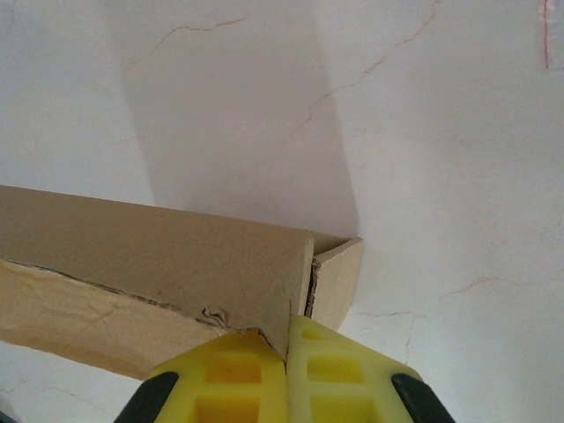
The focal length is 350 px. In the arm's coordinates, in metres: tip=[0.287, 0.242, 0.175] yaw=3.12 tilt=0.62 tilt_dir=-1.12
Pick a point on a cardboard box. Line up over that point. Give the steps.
Cardboard box: at (116, 286)
Going straight down, the gripper lands at: (350, 278)
Offset right in the picture: about -0.032 m
Offset up in the picture: about 0.015 m (measured in the arm's xy plane; from this camera angle, the point appears below the landing spot)
Picture right, in the arm's axes = (cos(yaw), sin(yaw)) = (cos(3.12), sin(3.12)) = (-1.000, 0.022)
Picture up, in the arm's axes = (-sin(yaw), cos(yaw)) = (-0.022, -1.000)
Move = offset right * picture right + offset up * picture up = -0.032 * (-1.000, 0.022) + 0.015 * (-0.022, -1.000) = (0.032, -0.016) m
Target = tip + move = (0.287, 0.242) + (0.032, -0.016) = (0.319, 0.226) m
Distance to move = sqrt(0.032^2 + (-0.016)^2) = 0.036 m
Already lined up (within 0.02 m)? 0.036 >= 0.02, so no
